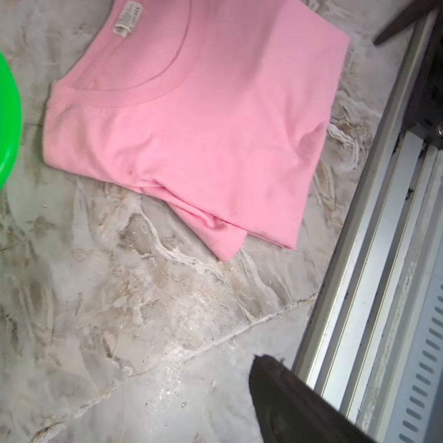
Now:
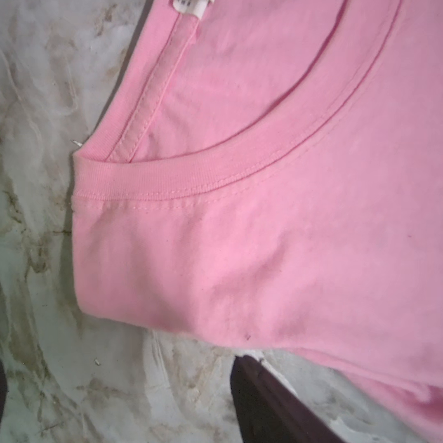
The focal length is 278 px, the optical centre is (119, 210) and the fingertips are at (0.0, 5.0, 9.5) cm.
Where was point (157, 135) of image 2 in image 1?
[98, 80]
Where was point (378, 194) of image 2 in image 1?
[192, 125]
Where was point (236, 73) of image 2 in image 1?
[136, 62]
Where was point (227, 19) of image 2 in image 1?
[134, 40]
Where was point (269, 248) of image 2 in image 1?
[144, 138]
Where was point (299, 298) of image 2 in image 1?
[155, 161]
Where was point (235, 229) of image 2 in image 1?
[129, 126]
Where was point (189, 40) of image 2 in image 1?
[117, 45]
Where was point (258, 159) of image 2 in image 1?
[142, 98]
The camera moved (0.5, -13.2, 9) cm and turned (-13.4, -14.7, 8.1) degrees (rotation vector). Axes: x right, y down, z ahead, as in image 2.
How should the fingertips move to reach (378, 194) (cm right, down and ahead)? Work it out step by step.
In image 1: (192, 125)
Lens distortion: small
With the camera's turn undone = (192, 125) rotated by (13.4, 14.7, -8.1) degrees = (269, 14)
Parallax in y = 14 − 194 = -180 px
Pixels from centre = 14 − 210 = -196 px
Depth = (focal length × move down − pixels from centre × move ahead) / parallax = (278 × (-13.2) − (-196) × 9) / (-180) = (-3669.6 − (-1764)) / (-180) = -1905.6 / (-180) = 10.6 cm
Right of the camera = (x − centre x) × depth / focal length = (378 − 119) × 10.6 / 278 = 9.9 cm
Down from the camera = (y − centre y) × depth / focal length = (194 − 210) × 10.6 / 278 = -0.6 cm
From the fingertips = (right, down, depth) − fingertips = (9.9, -0.6, 10.6) − (0.0, 5.0, 9.5) = (9.9, -5.6, 1.1) cm
Would closing now pinch that exact spot? no
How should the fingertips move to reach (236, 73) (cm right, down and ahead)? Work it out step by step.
In image 1: (136, 62)
Lens distortion: small, but non-square pixels can throw off triangulation
Depth by eye ≈ 12.1 cm
Right of the camera ≈ 5.1 cm
Down from the camera ≈ -5.6 cm
From the fingertips = (right, down, depth) − fingertips = (5.1, -5.6, 12.1) − (0.0, 5.0, 9.5) = (5.1, -10.6, 2.6) cm
Would closing now pinch that exact spot? no
